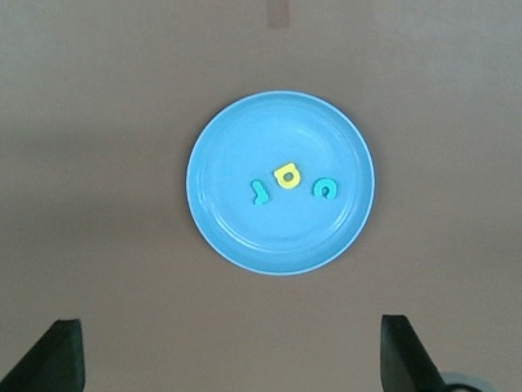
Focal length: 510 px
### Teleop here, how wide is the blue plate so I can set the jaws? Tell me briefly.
The blue plate has a width of 19.9 centimeters.

